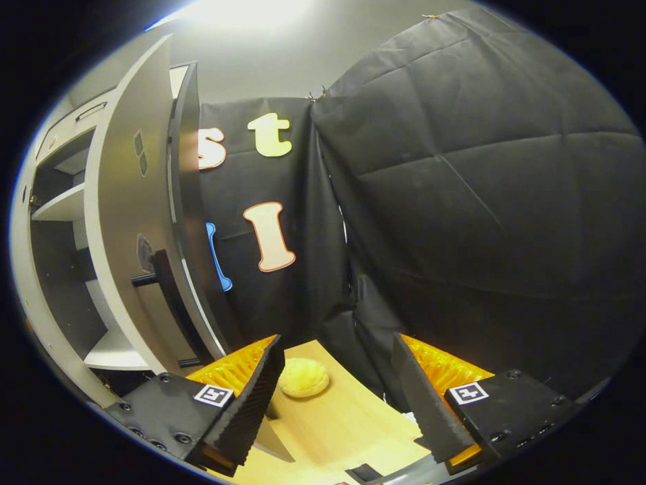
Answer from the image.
Question: What's the range from the camera to the point at (x=187, y=290)? Reply in plain English.
Answer: Measured from the camera, the point at (x=187, y=290) is 31 cm away.

Question: What's the range from the camera to the point at (x=496, y=125)? Reply in plain English.
Answer: Measured from the camera, the point at (x=496, y=125) is 29 cm away.

Question: What's the range from the camera to the point at (x=413, y=283)? Reply in plain English.
Answer: Measured from the camera, the point at (x=413, y=283) is 68 cm away.

Question: What's the range from the camera to the point at (x=401, y=311)? Reply in plain English.
Answer: Measured from the camera, the point at (x=401, y=311) is 81 cm away.

Question: What's the range from the camera to the point at (x=356, y=267)? Reply in plain English.
Answer: Measured from the camera, the point at (x=356, y=267) is 101 cm away.

Question: What's the range from the camera to the point at (x=363, y=355)? Reply in plain English.
Answer: Measured from the camera, the point at (x=363, y=355) is 96 cm away.

Question: Can you tell how far the point at (x=511, y=294) is from the camera? Reply in plain English.
Answer: The estimated depth of the point at (x=511, y=294) from the camera is 35 cm.

